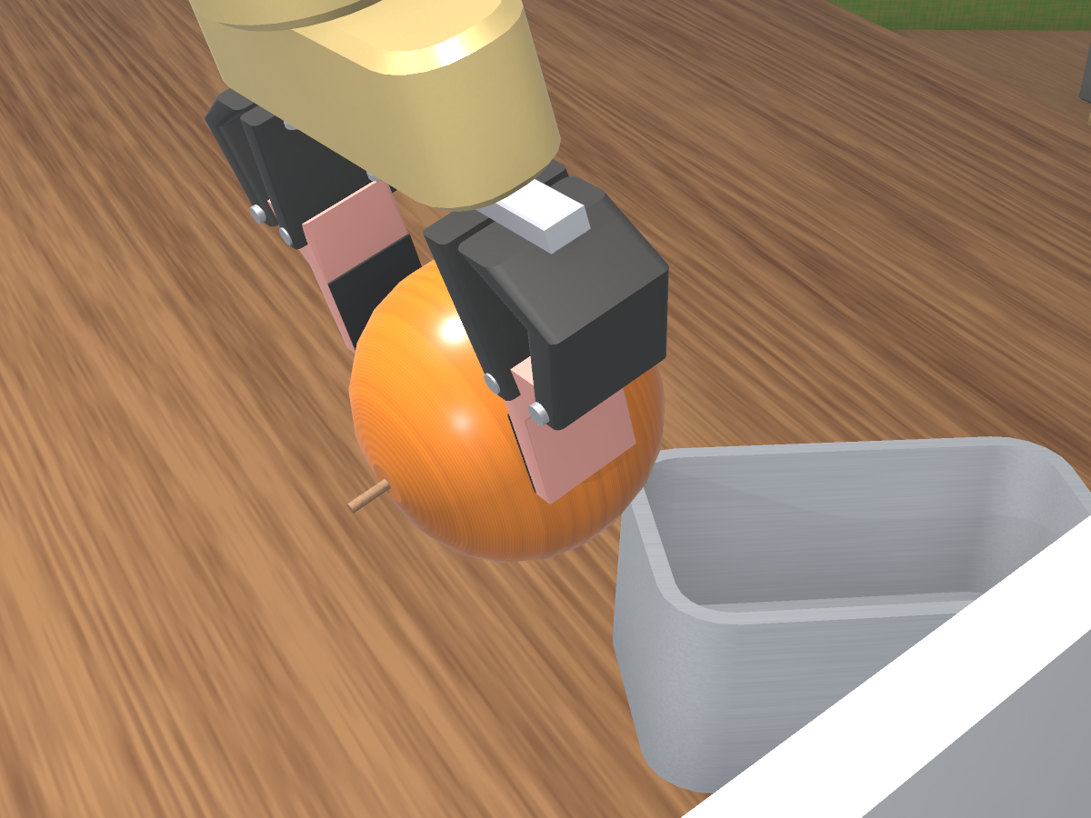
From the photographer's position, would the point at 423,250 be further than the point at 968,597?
Yes

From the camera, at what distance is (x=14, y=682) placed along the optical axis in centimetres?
52.4

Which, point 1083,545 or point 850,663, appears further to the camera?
point 850,663

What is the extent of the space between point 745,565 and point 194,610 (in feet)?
0.615

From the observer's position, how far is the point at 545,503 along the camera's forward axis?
35.3cm

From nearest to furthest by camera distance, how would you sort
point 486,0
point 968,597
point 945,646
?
point 945,646 < point 486,0 < point 968,597

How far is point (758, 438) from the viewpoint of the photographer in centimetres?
66.9

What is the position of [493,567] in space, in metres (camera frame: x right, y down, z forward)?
(-0.019, 0.056, 0.586)

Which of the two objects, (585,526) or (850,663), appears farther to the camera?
(850,663)

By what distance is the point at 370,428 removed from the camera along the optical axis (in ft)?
1.191

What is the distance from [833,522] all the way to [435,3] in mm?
314

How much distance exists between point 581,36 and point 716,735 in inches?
27.97

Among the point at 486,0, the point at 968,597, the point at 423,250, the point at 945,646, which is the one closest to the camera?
the point at 945,646

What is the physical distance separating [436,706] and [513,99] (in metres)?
0.282

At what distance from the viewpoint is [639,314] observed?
29.7 cm

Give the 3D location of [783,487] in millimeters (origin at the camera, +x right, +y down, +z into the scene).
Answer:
(79, 26, 546)

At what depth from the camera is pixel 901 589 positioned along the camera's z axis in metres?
0.576

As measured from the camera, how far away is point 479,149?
284 millimetres

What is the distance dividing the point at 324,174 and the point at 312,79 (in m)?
0.067

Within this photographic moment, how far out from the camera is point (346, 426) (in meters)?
0.664

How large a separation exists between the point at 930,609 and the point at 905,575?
0.340 ft

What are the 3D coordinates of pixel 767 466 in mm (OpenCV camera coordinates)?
(73, 19, 541)

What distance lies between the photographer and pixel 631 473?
0.363 metres
